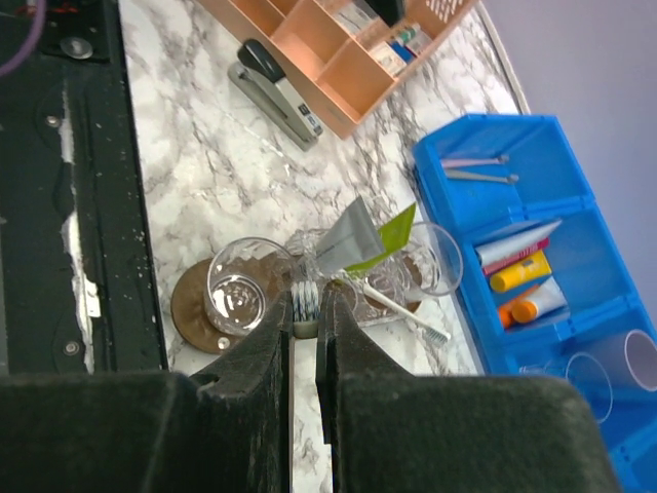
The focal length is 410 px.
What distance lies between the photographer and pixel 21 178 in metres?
0.40

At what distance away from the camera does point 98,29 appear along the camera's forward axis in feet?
1.57

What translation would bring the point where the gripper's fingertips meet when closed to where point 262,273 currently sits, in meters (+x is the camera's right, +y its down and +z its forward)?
(-0.062, 0.007, 0.260)

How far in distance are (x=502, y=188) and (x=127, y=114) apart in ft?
1.90

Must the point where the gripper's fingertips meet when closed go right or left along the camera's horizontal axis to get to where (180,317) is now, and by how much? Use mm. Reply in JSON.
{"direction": "left", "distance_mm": 139}

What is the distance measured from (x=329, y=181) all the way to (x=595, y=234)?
0.41 m

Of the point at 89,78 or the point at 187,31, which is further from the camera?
the point at 187,31

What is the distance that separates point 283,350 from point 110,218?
401 millimetres

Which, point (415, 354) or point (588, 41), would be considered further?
point (588, 41)

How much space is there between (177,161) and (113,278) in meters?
0.15

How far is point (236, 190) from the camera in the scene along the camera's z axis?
0.49 meters

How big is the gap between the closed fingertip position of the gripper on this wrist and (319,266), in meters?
0.23

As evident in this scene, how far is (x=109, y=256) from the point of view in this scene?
40.8 cm

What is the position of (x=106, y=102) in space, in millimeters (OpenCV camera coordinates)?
(-258, -168, 459)

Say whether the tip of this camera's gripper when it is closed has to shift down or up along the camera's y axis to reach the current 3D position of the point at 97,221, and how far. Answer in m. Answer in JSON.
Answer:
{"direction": "up", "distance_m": 0.046}

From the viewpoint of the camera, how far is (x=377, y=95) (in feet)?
1.87

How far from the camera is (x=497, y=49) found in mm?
857

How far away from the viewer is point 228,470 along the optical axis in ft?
0.14

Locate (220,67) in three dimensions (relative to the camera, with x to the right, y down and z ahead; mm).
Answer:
(-148, -243, 539)

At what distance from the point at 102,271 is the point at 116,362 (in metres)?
0.09

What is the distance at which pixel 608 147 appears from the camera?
706 mm

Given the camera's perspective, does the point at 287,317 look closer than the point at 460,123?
Yes

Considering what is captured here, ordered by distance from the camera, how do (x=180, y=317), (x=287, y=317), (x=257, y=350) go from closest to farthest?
(x=257, y=350) < (x=287, y=317) < (x=180, y=317)

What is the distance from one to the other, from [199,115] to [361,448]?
1.745ft

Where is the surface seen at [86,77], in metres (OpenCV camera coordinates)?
(-0.279, -0.196, 0.458)

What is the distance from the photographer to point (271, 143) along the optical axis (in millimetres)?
534

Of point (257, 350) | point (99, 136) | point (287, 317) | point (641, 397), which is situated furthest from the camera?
point (641, 397)
